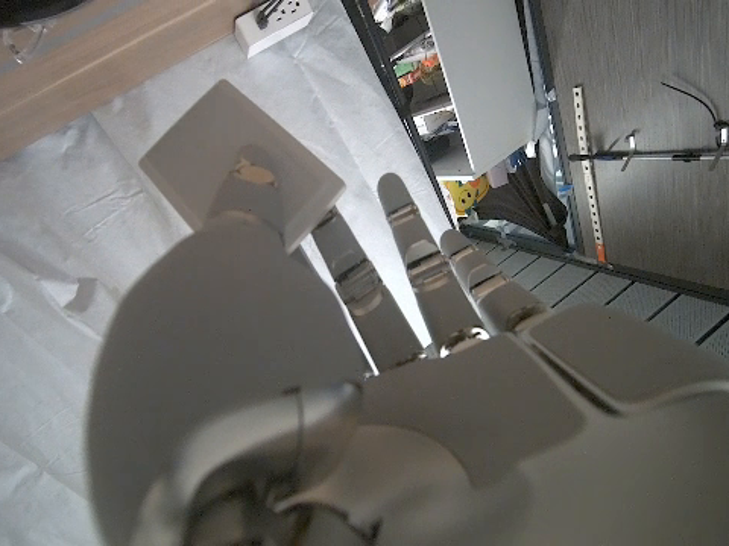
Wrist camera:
Of pixel (632, 238) and pixel (38, 231), which lies nearer to the camera?
A: pixel (632, 238)
B: pixel (38, 231)

B: pixel (38, 231)

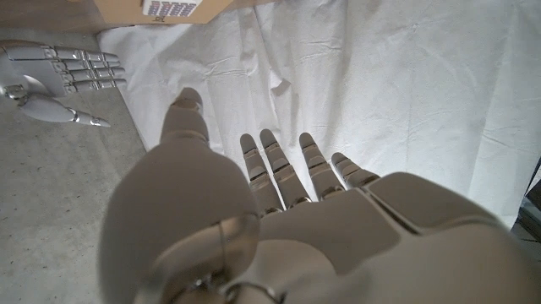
Of pixel (478, 139) and pixel (117, 52), which lies nearer to the camera?
A: pixel (478, 139)
B: pixel (117, 52)

A: pixel (478, 139)

